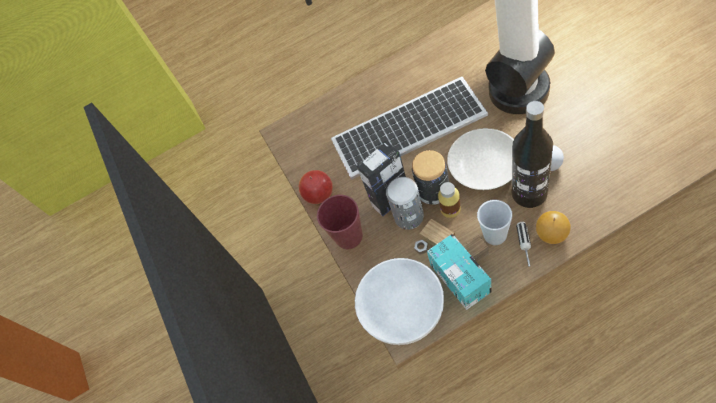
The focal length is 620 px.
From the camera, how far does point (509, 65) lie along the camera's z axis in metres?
1.337

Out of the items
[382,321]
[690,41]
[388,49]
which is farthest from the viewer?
[388,49]

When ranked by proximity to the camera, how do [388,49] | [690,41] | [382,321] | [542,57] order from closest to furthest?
[382,321], [542,57], [690,41], [388,49]

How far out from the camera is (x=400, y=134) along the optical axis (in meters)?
1.480

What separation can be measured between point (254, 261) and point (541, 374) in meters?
1.060

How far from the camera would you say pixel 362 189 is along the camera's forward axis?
1.445 m

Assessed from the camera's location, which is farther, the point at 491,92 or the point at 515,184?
the point at 491,92

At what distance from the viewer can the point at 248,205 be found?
240.8cm

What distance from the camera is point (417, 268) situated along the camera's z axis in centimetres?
126.0

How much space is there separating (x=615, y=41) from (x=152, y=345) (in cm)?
176.4

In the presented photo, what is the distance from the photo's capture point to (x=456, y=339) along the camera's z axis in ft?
6.527

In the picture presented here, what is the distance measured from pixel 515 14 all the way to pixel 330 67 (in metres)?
1.513

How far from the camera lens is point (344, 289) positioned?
2.153 m

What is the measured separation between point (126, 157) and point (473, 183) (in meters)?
0.756

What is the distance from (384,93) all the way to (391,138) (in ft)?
0.504

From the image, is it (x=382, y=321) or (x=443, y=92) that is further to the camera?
(x=443, y=92)

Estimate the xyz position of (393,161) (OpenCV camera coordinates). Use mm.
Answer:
(73, -81, 1277)

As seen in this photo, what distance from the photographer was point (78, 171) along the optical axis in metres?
2.478

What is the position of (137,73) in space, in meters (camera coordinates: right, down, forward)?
(-0.805, -0.469, 2.273)

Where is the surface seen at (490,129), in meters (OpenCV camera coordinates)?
(0.302, -0.165, 1.419)

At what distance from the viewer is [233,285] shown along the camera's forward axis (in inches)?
67.12

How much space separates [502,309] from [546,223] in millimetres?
823

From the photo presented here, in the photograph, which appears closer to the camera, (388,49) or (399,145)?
(399,145)
